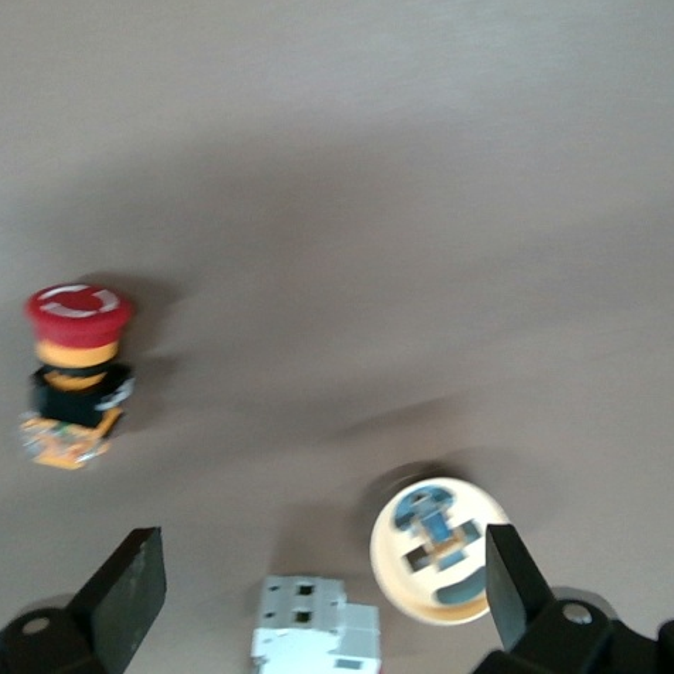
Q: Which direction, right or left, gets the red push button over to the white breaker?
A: right
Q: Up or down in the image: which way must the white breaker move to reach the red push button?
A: up
